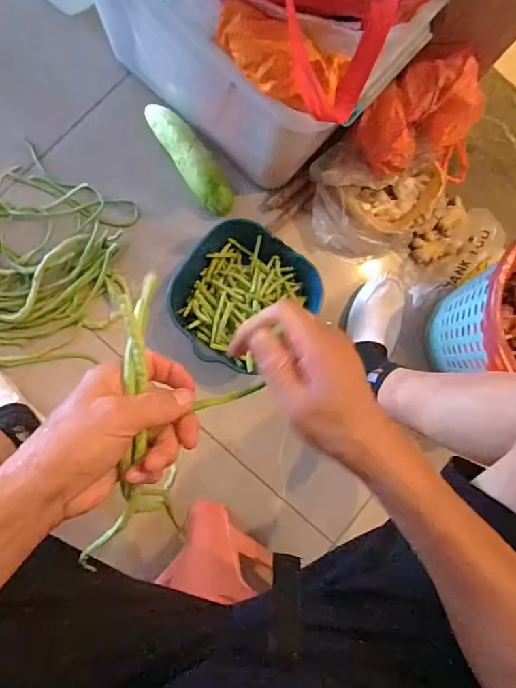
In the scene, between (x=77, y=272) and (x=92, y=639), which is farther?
(x=77, y=272)

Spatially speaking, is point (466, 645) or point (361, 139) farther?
point (361, 139)

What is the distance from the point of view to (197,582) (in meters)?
0.549

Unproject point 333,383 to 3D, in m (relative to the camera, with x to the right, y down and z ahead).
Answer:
(0.050, 0.026, 0.317)

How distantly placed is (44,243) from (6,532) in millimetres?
596

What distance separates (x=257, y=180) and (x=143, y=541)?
0.593 m

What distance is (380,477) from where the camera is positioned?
1.042ft

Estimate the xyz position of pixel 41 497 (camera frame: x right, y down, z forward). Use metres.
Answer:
(-0.127, 0.090, 0.282)

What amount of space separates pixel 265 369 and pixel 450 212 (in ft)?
2.219

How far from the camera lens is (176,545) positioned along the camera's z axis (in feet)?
2.416

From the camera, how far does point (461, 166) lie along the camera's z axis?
0.823m

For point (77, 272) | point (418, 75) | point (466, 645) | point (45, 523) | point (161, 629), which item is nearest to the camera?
point (45, 523)

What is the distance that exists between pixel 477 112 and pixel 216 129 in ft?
1.305

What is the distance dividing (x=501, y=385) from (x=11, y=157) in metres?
0.886

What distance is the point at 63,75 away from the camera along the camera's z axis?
0.863 meters

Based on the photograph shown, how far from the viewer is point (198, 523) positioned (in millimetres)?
707

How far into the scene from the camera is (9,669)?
334 mm

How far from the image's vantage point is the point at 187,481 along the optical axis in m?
0.770

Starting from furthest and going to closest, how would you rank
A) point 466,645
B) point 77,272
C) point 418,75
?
point 77,272
point 418,75
point 466,645

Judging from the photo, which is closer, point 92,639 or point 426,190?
point 92,639

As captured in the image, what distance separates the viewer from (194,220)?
0.801 meters

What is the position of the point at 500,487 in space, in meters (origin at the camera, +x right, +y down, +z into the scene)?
(0.215, 0.127, 0.426)

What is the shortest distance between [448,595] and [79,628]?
278 millimetres
